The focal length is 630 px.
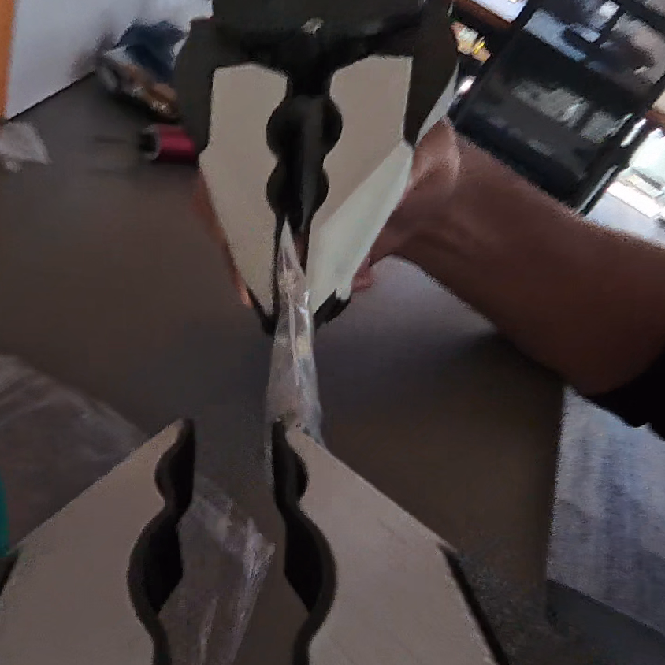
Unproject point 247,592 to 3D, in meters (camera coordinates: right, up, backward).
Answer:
(-0.029, -0.089, -0.201)

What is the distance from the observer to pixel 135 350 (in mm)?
273

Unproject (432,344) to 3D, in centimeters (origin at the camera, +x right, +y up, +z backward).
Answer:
(5.8, -1.2, -40.7)

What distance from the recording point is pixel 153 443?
0.12 m

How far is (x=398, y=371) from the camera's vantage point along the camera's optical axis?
363 millimetres

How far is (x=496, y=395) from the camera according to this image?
39.5 cm

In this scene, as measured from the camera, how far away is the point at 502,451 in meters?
0.35

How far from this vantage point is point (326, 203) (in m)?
0.19

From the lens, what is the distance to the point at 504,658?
0.244 ft

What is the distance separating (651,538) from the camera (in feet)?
6.14

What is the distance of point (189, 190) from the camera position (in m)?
0.41

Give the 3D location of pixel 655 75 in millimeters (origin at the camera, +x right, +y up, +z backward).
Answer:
(842, 642, -2084)
